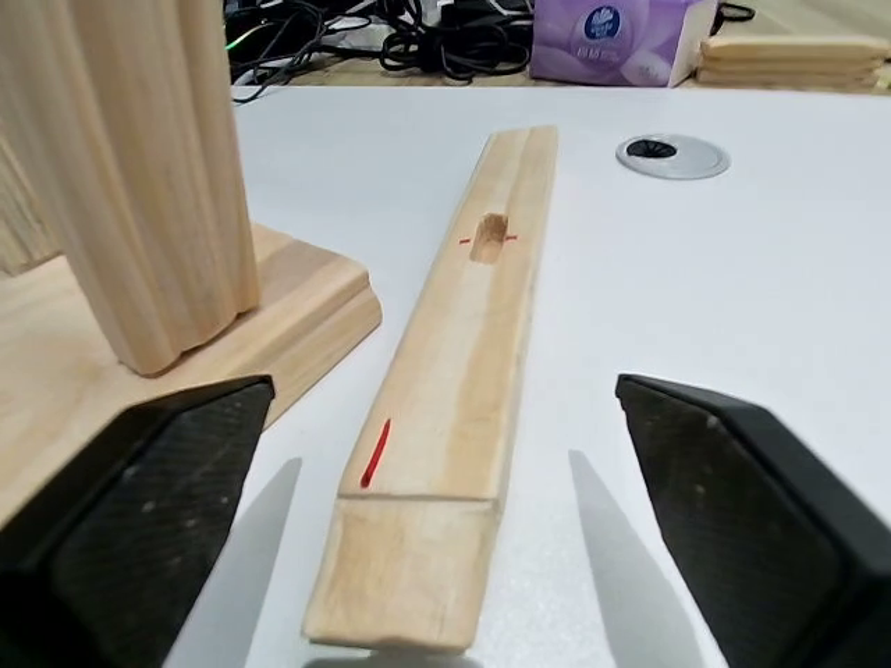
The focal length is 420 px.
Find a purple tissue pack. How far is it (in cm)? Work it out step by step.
Position in the image: (602, 42)
Opposite edges: (533, 43), (699, 43)
Size in the image = 699 - 533 = 166 px
Physical size ~ 12.9 cm
Distance = focal length * physical size / size in the image = 420 * 12.9 / 166 = 32.6 cm
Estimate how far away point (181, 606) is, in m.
0.07
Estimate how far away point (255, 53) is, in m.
0.41
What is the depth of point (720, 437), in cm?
6.3
